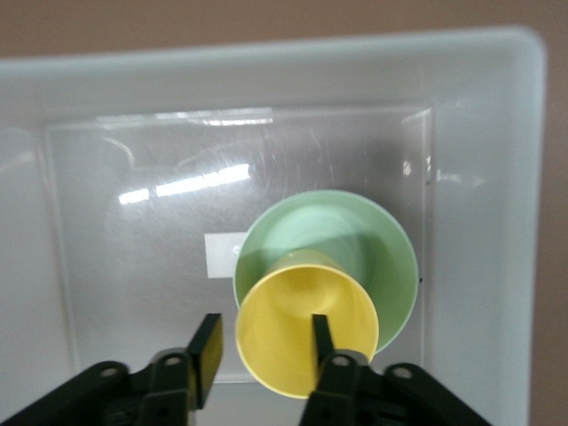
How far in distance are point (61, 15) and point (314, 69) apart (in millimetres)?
207

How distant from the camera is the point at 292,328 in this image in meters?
0.25

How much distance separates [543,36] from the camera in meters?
0.25

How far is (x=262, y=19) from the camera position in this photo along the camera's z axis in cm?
25.2

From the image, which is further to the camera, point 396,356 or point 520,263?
point 396,356

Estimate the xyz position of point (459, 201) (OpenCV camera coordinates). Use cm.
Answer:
(11.5, -1.0, 22.9)

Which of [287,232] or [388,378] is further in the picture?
[287,232]

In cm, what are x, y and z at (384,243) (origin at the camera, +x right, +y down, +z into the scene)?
(7.0, 1.9, 24.7)

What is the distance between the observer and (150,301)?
0.28 m

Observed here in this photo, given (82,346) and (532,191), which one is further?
(82,346)

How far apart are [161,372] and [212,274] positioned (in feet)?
0.55

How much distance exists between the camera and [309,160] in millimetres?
264

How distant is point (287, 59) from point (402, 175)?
13.2 cm

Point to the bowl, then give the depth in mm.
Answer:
(390, 257), 243 mm

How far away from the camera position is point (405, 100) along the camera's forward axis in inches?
9.93

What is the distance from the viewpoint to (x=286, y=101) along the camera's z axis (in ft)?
0.82

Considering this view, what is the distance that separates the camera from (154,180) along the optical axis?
0.27 m

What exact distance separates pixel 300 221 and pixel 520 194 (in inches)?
5.73
